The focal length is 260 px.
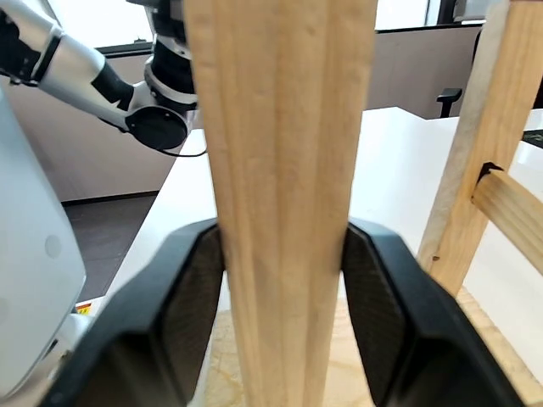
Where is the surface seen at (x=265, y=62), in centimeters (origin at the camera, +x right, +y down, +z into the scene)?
(-0.3, -3.7, 6.3)

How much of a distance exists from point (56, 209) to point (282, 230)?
260 millimetres

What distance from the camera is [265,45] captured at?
61mm

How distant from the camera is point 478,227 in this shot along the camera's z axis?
185mm

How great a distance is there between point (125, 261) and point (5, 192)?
189 millimetres

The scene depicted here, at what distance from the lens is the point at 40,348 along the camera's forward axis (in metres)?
0.194

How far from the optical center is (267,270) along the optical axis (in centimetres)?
8.8

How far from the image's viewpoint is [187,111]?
1.098 ft

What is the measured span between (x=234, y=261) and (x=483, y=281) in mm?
300

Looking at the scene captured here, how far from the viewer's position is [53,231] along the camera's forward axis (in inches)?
8.72

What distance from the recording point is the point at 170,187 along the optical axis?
1.731 ft

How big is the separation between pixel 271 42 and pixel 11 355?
249 mm

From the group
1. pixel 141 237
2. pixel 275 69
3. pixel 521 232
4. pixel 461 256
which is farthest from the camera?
pixel 141 237

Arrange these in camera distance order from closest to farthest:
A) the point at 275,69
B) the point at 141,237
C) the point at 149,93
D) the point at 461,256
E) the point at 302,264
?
the point at 275,69
the point at 302,264
the point at 461,256
the point at 149,93
the point at 141,237

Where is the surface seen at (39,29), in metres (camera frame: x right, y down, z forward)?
(-0.239, -0.187, 0.252)

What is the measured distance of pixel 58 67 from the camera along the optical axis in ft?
0.892

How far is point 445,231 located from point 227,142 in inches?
7.12

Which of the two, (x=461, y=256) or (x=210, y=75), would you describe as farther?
(x=461, y=256)

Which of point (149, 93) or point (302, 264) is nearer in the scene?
point (302, 264)

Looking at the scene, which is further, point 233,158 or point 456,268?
point 456,268

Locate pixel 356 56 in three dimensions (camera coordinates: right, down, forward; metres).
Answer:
(0.020, -0.040, 0.064)

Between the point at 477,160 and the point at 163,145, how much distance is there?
0.343 metres

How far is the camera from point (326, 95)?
6.7cm
